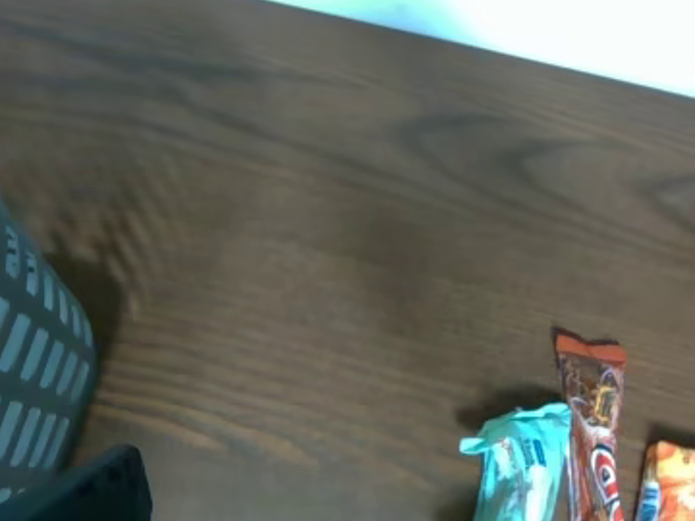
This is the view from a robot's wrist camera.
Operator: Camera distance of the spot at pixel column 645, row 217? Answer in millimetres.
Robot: About 463 mm.
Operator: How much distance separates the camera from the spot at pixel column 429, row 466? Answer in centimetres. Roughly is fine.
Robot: About 40 cm.
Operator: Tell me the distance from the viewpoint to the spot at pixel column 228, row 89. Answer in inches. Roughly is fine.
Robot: About 20 in.
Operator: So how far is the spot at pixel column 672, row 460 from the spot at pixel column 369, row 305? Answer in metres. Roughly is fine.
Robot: About 0.22 m.
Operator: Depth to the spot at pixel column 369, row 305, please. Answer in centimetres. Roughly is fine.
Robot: About 44 cm.
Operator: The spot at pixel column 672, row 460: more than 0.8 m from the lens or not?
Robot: No.
